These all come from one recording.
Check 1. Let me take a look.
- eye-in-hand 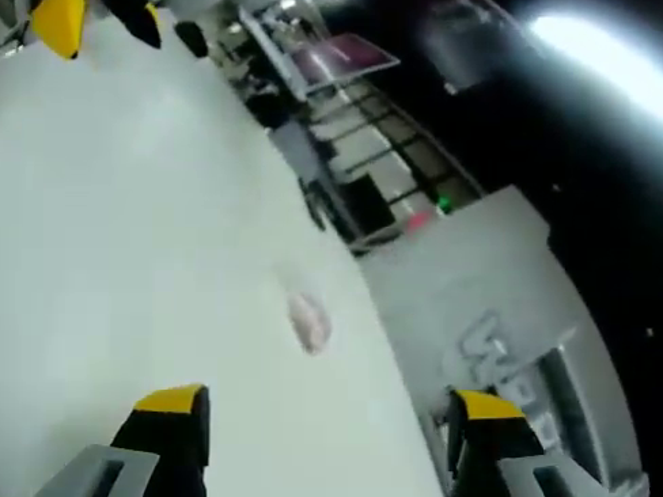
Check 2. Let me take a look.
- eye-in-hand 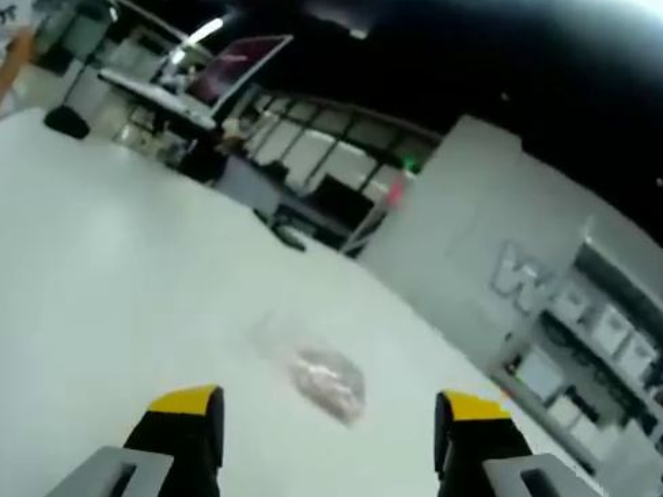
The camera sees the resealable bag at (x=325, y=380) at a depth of 0.24 m.
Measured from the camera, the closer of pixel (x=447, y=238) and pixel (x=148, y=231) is pixel (x=148, y=231).
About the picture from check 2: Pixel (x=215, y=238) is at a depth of 0.40 m.
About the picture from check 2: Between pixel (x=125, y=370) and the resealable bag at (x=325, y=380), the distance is 0.17 m.
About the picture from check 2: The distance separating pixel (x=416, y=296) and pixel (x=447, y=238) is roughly 0.63 m.
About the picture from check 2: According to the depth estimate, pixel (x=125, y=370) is 0.12 m from the camera.
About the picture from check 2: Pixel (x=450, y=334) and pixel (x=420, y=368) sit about 2.21 m from each other.
